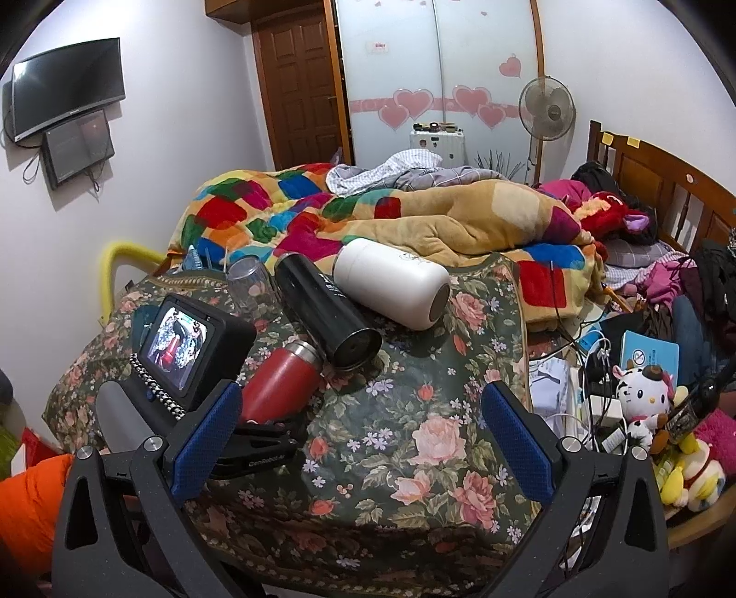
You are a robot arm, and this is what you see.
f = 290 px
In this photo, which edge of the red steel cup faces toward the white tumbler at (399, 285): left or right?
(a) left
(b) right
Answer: (b)
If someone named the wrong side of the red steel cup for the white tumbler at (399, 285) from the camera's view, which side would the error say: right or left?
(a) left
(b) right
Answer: (a)
